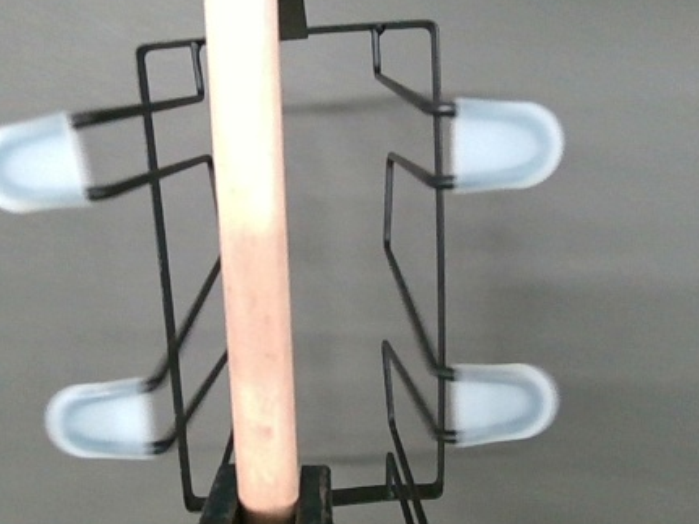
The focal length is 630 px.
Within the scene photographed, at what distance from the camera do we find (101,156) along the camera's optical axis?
0.400 metres

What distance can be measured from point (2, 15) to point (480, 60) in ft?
0.975

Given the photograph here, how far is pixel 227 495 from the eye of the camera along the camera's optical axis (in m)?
0.141

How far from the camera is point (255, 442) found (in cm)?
13.4

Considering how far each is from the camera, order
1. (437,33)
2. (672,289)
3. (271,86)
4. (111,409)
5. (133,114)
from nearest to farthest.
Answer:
(271,86)
(111,409)
(133,114)
(437,33)
(672,289)

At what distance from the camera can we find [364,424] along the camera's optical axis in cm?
42.9

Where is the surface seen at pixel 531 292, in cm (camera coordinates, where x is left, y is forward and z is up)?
(-11.7, 41.2, -2.0)

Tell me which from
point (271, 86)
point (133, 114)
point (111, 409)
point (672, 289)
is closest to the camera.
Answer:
point (271, 86)

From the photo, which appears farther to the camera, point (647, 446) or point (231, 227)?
point (647, 446)

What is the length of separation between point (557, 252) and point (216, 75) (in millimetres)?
325

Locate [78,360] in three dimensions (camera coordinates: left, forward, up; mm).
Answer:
(189, 424, -69)

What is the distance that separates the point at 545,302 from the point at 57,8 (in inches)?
14.13

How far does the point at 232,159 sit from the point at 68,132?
49 millimetres

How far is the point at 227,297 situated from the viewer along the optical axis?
131mm

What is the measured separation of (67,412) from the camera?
0.502 feet

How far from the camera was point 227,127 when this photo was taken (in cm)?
12.4

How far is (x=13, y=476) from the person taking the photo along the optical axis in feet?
1.445

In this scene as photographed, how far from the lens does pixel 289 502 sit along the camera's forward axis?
0.138m

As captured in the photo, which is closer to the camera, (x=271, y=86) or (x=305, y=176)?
(x=271, y=86)

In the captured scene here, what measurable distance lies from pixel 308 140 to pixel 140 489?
10.83 inches

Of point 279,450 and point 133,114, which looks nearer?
point 279,450

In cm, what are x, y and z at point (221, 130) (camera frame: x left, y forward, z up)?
(2.6, 12.5, 2.6)

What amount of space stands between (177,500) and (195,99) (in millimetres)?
280
